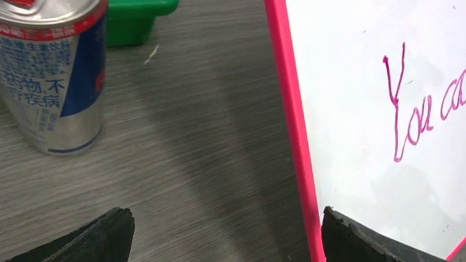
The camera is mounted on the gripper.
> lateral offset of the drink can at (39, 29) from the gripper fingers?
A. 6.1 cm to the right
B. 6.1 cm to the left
B. 6.1 cm to the left
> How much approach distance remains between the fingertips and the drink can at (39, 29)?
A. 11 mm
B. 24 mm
B. 24 mm
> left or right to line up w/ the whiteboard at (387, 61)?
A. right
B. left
A. right
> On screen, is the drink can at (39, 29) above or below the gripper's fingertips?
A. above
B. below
A. above
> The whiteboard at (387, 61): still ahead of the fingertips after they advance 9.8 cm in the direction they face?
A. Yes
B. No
B. No
